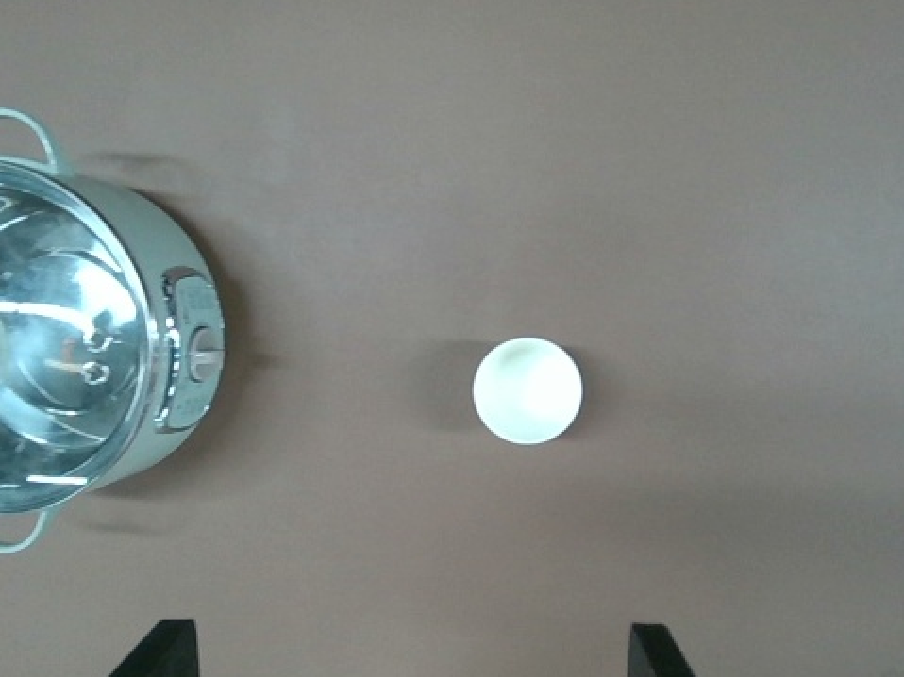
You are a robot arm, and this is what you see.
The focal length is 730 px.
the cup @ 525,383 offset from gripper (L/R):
5.9 cm to the right
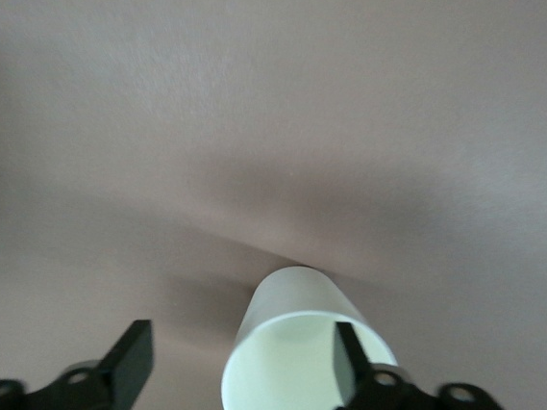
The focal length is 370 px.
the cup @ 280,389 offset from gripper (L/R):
1.8 cm to the right
